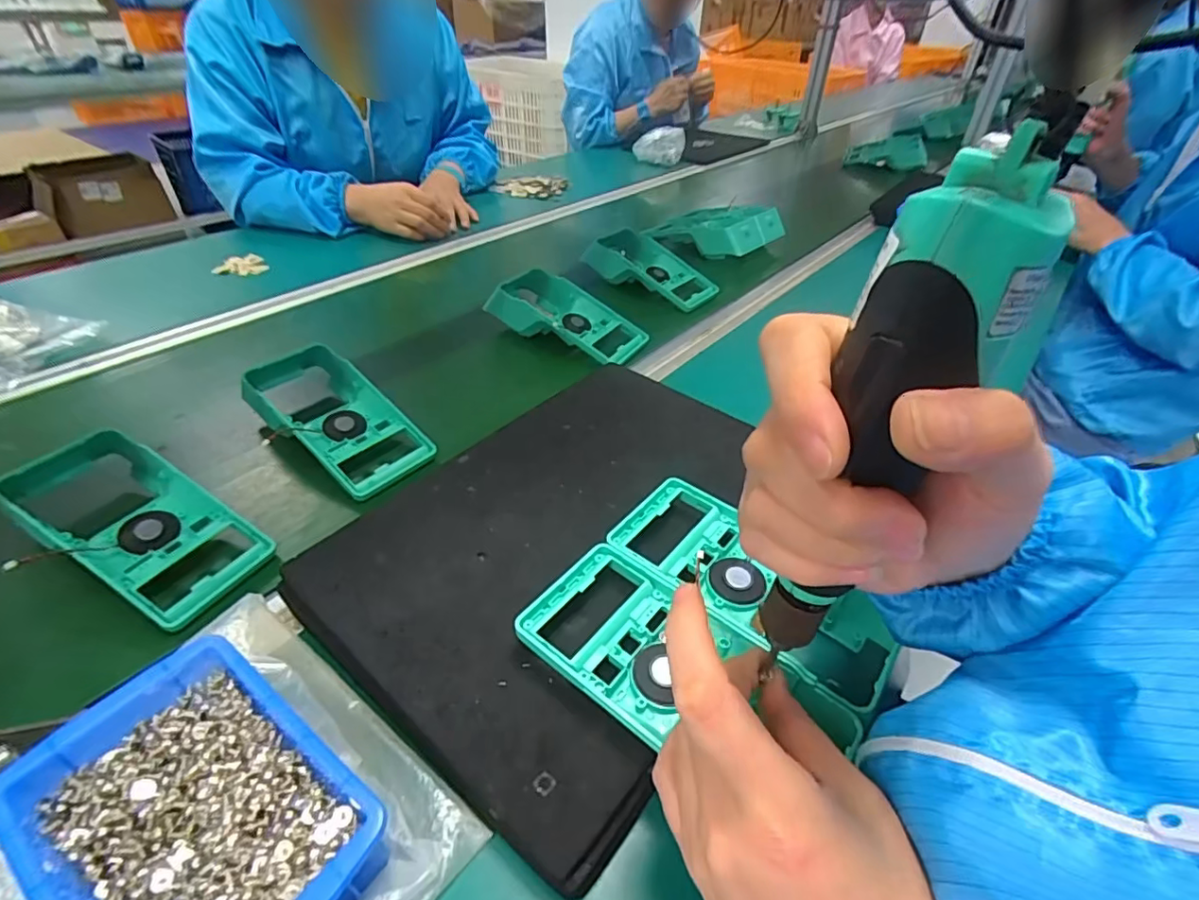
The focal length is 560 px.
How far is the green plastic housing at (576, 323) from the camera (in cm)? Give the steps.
Endpoints: (502, 283), (630, 360)
Real size ≈ 17.4 cm
Size in the image = sqrt((630 - 502)^2 + (360 - 283)^2) = 149 px
Distance = focal length * real size / size in the image = 560 * 17.4 / 149 = 65.4 cm
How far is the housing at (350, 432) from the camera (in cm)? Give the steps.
Endpoints: (271, 361), (398, 481)
Real size ≈ 15.5 cm
Size in the image = sqrt((398 - 271)^2 + (481 - 361)^2) = 175 px
Distance = focal length * real size / size in the image = 560 * 15.5 / 175 = 49.6 cm
